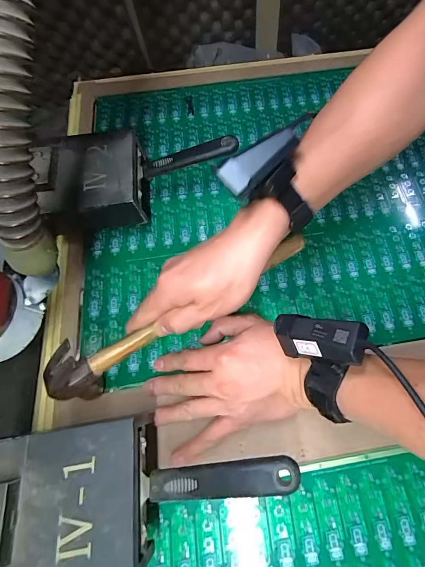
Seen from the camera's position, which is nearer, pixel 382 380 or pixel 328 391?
pixel 382 380

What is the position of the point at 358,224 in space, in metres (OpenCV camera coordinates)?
(0.195, -0.080, 0.399)

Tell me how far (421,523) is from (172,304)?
1.008 feet

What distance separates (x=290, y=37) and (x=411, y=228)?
1.953ft

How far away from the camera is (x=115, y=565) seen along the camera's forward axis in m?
0.271

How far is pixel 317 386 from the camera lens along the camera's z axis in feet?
0.946

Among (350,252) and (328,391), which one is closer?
(328,391)

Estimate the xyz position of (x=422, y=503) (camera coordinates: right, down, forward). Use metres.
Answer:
(0.202, 0.204, 0.324)

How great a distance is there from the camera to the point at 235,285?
0.281 m

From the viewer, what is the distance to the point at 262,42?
68.0cm

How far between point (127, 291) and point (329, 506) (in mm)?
304

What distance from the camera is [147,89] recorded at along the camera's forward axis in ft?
1.657

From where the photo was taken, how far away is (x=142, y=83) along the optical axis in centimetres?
50.6

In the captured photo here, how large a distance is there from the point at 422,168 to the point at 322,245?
0.646ft

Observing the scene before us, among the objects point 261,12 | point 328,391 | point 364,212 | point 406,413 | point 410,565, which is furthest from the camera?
point 261,12

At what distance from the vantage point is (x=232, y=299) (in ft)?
0.933

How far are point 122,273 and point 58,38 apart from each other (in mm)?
640

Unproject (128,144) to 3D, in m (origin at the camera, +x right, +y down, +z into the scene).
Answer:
(-0.097, -0.165, 0.368)

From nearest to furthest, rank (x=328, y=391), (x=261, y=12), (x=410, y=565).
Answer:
(x=328, y=391)
(x=410, y=565)
(x=261, y=12)

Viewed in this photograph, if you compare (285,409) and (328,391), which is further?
(285,409)

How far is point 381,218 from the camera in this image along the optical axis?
1.307 ft

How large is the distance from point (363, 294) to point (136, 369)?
0.905 ft

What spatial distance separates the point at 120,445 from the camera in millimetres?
291
